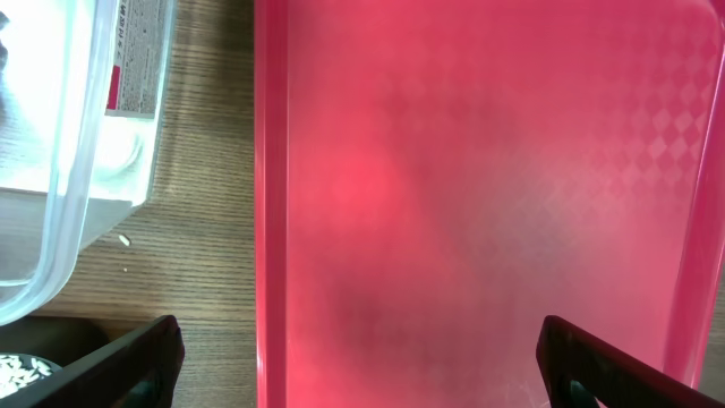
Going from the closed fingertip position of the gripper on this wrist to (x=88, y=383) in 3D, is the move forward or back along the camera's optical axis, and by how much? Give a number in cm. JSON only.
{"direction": "back", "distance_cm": 3.1}

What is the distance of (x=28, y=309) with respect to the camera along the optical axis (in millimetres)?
84

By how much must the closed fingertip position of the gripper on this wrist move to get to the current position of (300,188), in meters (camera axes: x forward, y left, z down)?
(0.096, 0.031, -0.042)

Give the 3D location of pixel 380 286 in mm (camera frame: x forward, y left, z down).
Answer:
(209, -10, 46)

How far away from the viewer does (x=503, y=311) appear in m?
0.230

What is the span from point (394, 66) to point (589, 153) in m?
0.134

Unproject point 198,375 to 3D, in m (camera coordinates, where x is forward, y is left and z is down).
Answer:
(0.197, 0.089, 0.092)

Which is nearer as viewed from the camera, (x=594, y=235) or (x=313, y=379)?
(x=313, y=379)

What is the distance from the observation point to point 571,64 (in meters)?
0.213

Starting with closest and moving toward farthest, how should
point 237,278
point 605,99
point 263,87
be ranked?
point 263,87, point 237,278, point 605,99

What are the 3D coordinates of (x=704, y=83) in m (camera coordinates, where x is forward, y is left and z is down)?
(0.234, -0.219, -0.078)

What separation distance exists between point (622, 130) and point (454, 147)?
11.3cm

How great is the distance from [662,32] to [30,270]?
368mm

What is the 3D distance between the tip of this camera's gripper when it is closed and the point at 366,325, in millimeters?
122

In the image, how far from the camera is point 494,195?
21.5 cm

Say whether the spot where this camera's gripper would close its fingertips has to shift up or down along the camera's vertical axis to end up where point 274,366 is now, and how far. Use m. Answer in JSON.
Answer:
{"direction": "down", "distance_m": 0.053}

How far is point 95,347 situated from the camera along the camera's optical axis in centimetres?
18.0

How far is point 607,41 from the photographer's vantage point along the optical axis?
0.705ft

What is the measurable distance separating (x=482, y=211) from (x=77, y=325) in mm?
221

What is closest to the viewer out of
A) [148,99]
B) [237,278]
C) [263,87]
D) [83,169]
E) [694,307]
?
[83,169]

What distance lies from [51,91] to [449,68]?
7.45 inches

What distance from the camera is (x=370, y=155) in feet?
0.644

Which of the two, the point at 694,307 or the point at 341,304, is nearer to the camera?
the point at 341,304

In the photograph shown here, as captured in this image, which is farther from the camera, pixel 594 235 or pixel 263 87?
pixel 594 235

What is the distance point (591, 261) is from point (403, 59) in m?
0.177

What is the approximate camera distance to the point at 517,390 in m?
0.242

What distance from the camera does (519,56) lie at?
20.5 centimetres
